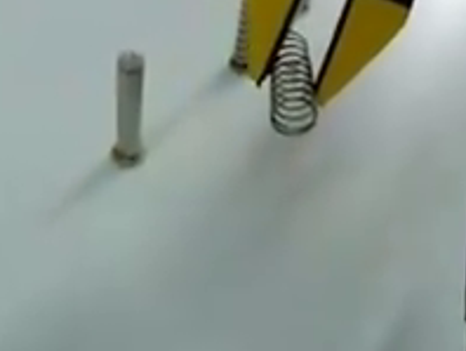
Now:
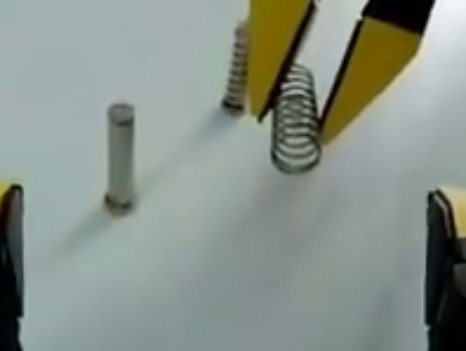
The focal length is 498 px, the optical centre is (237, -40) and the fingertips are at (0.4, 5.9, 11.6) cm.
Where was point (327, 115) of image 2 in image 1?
[321, 80]
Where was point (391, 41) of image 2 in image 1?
[381, 12]
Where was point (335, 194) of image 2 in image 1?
[332, 156]
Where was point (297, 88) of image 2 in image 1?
[293, 54]
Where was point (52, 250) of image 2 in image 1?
[57, 203]
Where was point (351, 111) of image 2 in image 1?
[344, 77]
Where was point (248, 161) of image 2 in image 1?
[250, 121]
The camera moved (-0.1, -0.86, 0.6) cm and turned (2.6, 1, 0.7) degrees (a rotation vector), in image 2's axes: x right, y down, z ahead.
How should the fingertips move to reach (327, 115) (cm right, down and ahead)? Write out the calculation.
In image 1: (321, 80)
Lens distortion: too large to triangulate
Depth ≈ 16.0 cm
Right of the camera ≈ 3.0 cm
Down from the camera ≈ 5.2 cm
Offset = (right, down, depth) - fingertips = (3.0, 5.2, 16.0) - (0.4, 5.9, 11.6) = (2.6, -0.7, 4.4) cm
Between the fingers? no
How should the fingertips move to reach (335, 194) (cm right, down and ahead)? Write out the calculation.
In image 1: (332, 156)
Lens distortion: too large to triangulate
Depth ≈ 23.2 cm
Right of the camera ≈ 5.0 cm
Down from the camera ≈ 12.0 cm
Offset = (right, down, depth) - fingertips = (5.0, 12.0, 23.2) - (0.4, 5.9, 11.6) = (4.6, 6.1, 11.6) cm
Between the fingers? no
